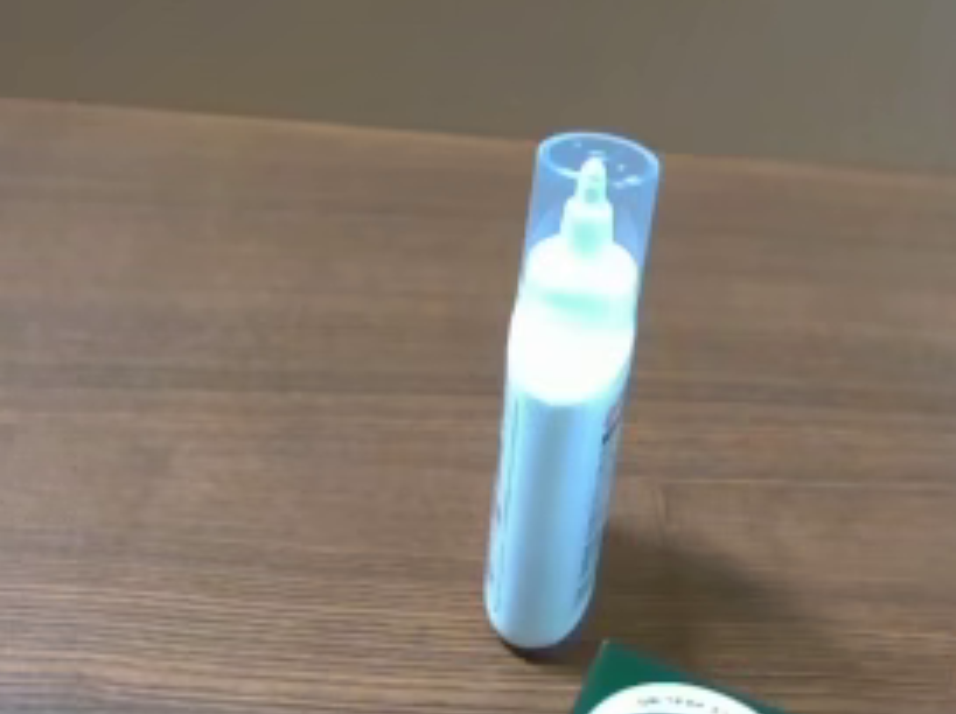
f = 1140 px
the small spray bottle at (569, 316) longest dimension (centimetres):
14.3
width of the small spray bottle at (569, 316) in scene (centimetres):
2.9
